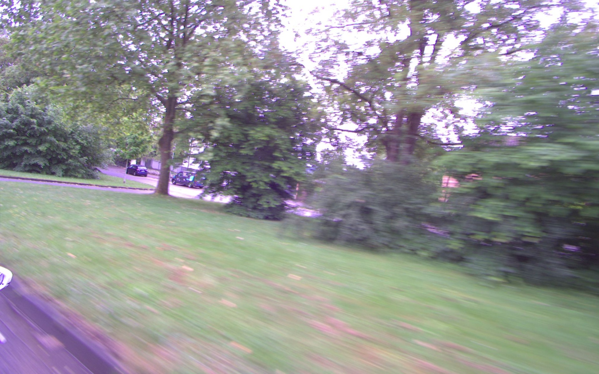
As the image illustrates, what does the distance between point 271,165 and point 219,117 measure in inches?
109

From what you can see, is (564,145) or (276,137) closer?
(564,145)

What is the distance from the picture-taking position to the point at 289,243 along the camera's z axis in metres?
7.37

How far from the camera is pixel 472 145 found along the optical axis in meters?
7.65

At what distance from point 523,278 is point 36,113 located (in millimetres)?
31618

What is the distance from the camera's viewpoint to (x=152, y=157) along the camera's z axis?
5211cm

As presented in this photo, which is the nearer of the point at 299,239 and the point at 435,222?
the point at 435,222

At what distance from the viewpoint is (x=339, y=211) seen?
7.99 meters

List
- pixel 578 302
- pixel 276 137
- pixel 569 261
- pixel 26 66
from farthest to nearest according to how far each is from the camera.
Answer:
pixel 26 66 > pixel 276 137 > pixel 569 261 > pixel 578 302

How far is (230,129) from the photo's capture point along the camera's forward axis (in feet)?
39.2

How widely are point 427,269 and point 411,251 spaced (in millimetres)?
1886

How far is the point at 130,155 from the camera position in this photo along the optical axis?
2861cm

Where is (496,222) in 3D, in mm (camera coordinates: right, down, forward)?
(3592, 483, 5644)

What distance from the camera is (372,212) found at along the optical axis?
27.9ft

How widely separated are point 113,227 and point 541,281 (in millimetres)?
8814

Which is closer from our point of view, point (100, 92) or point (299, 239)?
point (299, 239)

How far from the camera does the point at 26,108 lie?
2421 centimetres

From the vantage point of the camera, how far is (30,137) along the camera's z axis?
1104 inches

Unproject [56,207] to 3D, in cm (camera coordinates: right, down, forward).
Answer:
(-664, 32, 836)

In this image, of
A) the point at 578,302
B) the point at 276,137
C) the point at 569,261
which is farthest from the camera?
the point at 276,137

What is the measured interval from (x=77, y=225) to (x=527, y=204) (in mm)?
8875

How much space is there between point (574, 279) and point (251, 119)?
11.9 m

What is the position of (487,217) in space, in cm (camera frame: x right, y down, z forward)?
(331, 38, 548)
